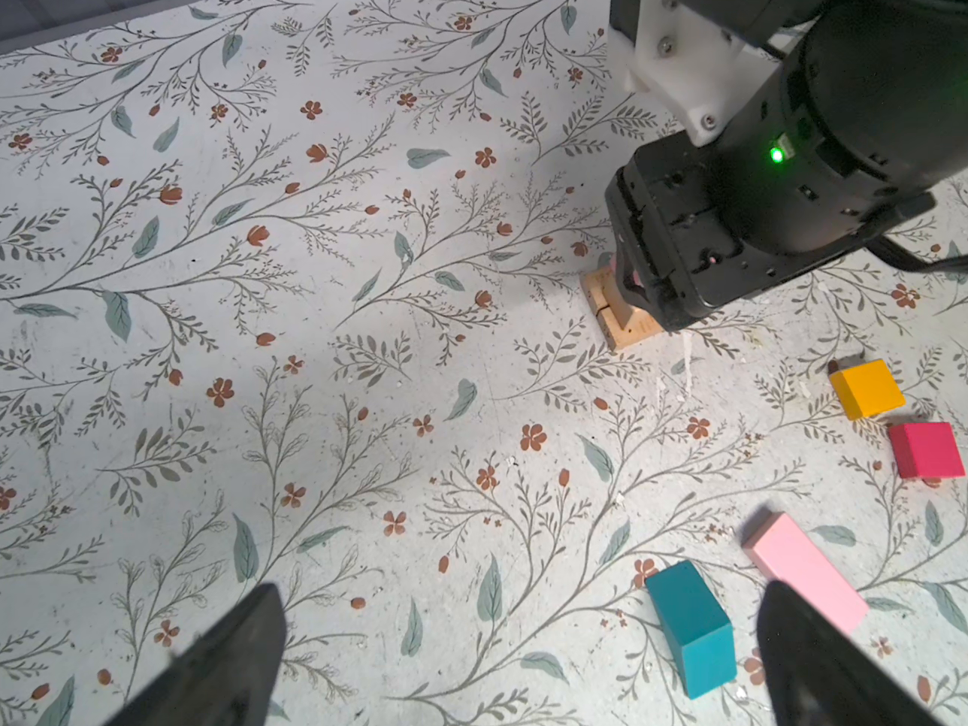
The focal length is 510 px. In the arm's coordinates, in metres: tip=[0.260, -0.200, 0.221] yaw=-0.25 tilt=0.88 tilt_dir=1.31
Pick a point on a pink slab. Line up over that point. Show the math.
Pink slab: at (782, 549)
Spot straight below the gripper: (510, 579)
Offset right in the image ≈ 0.151 m
Offset up in the image ≈ 0.014 m
Image right, in the arm's axes = (cos(yaw), sin(yaw)) = (cos(-0.25), sin(-0.25)) = (0.969, -0.247)
Image up, in the arm's axes = (-sin(yaw), cos(yaw)) = (0.247, 0.969)
Move = offset right · image right + offset up · image up = 0.151 · (0.969, -0.247) + 0.014 · (0.247, 0.969) = (0.150, -0.024) m
Goal = tip + move = (0.260, -0.200) + (0.150, -0.024) = (0.410, -0.224) m
Length of the move = √(0.150² + (-0.024)²) = 0.152 m
Lined up already (within 0.02 m)? 0.152 ≥ 0.02, so no
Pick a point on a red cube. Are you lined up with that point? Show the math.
Red cube: at (927, 455)
Spot straight below the gripper: (510, 579)
Offset right in the image ≈ 0.250 m
Offset up in the image ≈ 0.062 m
Image right, in the arm's axes = (cos(yaw), sin(yaw)) = (cos(-0.25), sin(-0.25)) = (0.969, -0.247)
Image up, in the arm's axes = (-sin(yaw), cos(yaw)) = (0.247, 0.969)
Move = offset right · image right + offset up · image up = 0.250 · (0.969, -0.247) + 0.062 · (0.247, 0.969) = (0.258, -0.002) m
Goal = tip + move = (0.260, -0.200) + (0.258, -0.002) = (0.518, -0.202) m
Length of the move = √(0.258² + (-0.002)²) = 0.258 m
Lined up (within 0.02 m)? 0.258 ≥ 0.02, so no
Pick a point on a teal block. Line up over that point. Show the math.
Teal block: at (697, 627)
Spot straight below the gripper: (510, 579)
Offset right in the image ≈ 0.095 m
Offset up in the image ≈ -0.021 m
Image right, in the arm's axes = (cos(yaw), sin(yaw)) = (cos(-0.25), sin(-0.25)) = (0.969, -0.247)
Image up, in the arm's axes = (-sin(yaw), cos(yaw)) = (0.247, 0.969)
Move = offset right · image right + offset up · image up = 0.095 · (0.969, -0.247) + (-0.021) · (0.247, 0.969) = (0.087, -0.044) m
Goal = tip + move = (0.260, -0.200) + (0.087, -0.044) = (0.347, -0.244) m
Length of the move = √(0.087² + (-0.044)²) = 0.097 m
Lined up already (within 0.02 m)? 0.097 ≥ 0.02, so no
